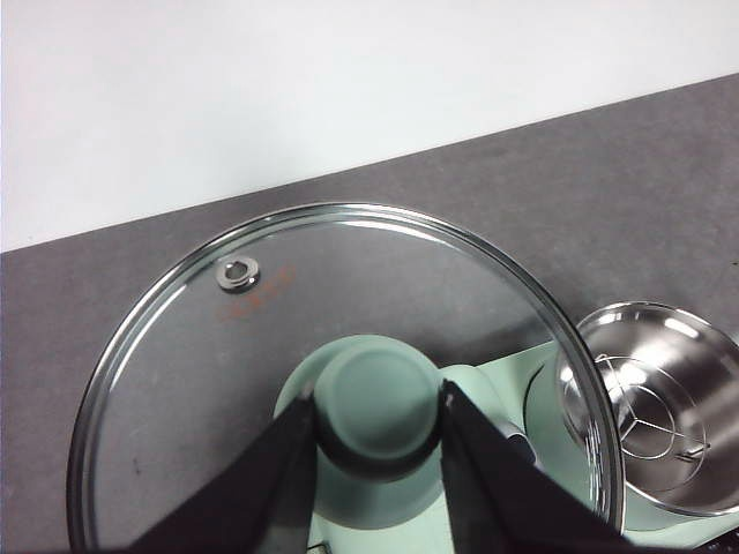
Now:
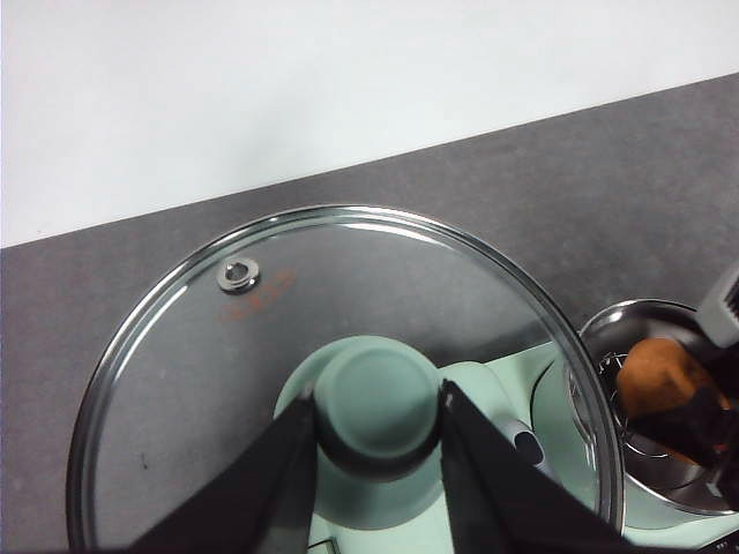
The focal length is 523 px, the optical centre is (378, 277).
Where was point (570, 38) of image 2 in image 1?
[560, 43]
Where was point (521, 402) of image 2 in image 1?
[514, 404]
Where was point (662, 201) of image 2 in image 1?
[652, 203]
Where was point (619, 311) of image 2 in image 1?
[610, 313]
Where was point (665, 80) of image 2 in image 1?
[655, 83]
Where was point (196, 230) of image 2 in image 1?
[188, 235]
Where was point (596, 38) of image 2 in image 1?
[585, 43]
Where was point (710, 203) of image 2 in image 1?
[700, 205]
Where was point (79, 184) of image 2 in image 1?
[70, 190]
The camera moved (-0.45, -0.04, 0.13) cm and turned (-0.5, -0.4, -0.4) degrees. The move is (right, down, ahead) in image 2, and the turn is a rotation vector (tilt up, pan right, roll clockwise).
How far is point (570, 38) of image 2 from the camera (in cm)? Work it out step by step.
Match in image 1: (560, 43)
Lens distortion: small
Without the rotation = (560, 43) rotated by (0.5, 0.4, 0.4) degrees = (566, 38)
Parallax in x = 566 - 570 = -4 px, too small to triangulate
Depth ≈ 62.9 cm
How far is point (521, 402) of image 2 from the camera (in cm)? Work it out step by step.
Match in image 1: (514, 404)
Lens distortion: small
Without the rotation = (514, 404) rotated by (0.5, 0.4, 0.4) degrees = (517, 400)
Parallax in x = 517 - 521 = -4 px, too small to triangulate
Depth ≈ 46.1 cm
